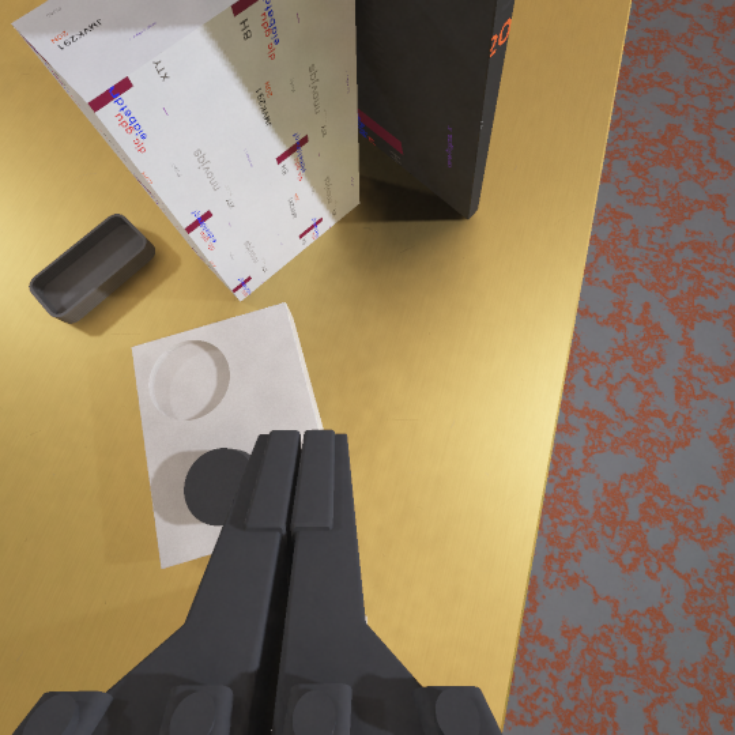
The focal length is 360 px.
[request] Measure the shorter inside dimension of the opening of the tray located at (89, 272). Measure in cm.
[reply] 3.2cm
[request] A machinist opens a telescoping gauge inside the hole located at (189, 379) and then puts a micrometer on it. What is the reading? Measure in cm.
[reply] 4.3cm
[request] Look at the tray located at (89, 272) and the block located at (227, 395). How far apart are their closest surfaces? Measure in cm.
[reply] 5.4cm
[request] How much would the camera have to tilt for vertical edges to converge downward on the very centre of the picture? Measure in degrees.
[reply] 15 deg
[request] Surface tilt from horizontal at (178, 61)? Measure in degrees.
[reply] 90 deg
